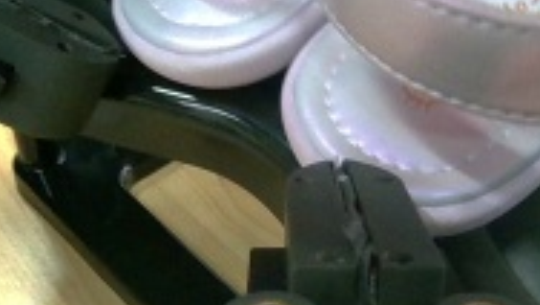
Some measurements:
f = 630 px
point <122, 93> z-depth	5.9 in.
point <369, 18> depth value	3.3 in.
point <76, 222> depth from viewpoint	9.6 in.
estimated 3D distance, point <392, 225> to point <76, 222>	7.4 in.
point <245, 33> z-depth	5.2 in.
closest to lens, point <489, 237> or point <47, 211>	Point <489, 237>.
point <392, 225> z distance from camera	3.2 in.
